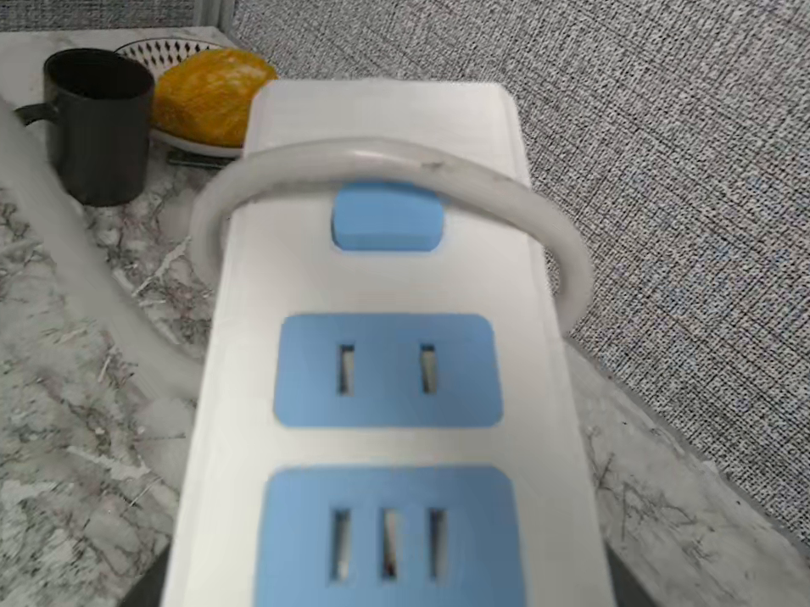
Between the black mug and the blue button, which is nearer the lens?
The blue button

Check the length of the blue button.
About 20 mm

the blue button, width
About 12 mm

